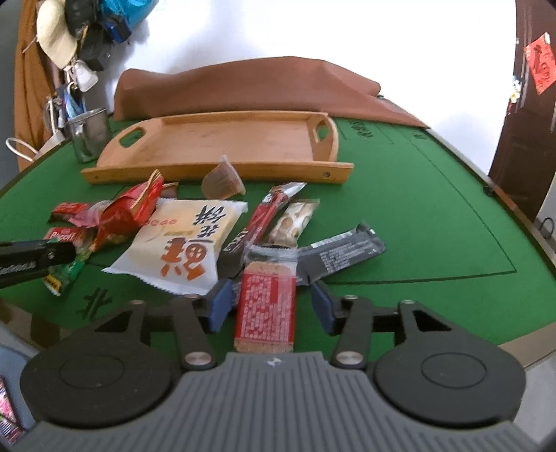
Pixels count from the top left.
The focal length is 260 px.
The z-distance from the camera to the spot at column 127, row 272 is 16.2 centimetres.
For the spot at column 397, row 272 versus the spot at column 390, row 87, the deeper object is the spot at column 390, row 87.
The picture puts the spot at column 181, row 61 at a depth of 92.5 centimetres.
